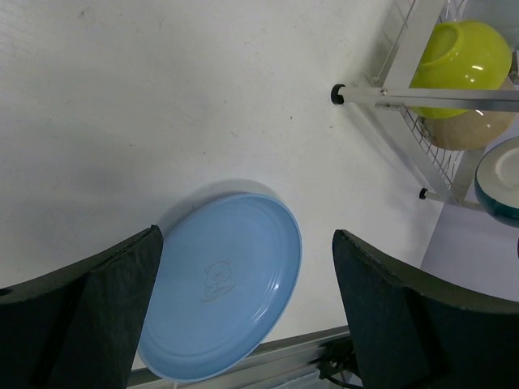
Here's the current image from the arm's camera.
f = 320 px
is the plate at x=228, y=275 more right than the gripper fingers
A) Yes B) No
B
teleop check: sideways distance from claw to the lime-green bowl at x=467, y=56?
A) left by 213 mm B) right by 213 mm
B
Tell me the along-axis distance from the gripper's tips to the plate at x=228, y=275.
A) 22 mm B) 70 mm C) 39 mm
B
